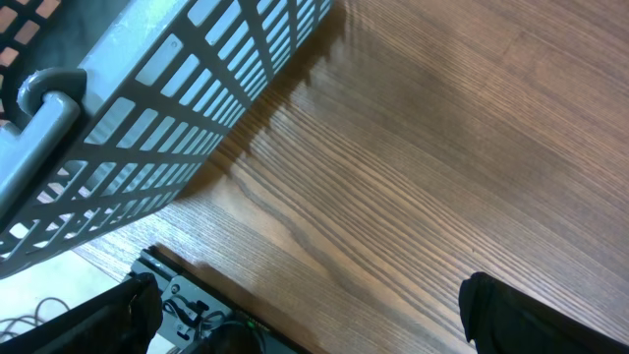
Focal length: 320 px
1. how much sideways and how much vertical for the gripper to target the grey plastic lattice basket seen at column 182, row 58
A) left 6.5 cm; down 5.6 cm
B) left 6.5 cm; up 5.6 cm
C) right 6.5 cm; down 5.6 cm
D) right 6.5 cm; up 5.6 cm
B)
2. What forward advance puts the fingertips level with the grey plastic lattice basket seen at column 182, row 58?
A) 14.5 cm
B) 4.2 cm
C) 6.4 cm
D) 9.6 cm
D)
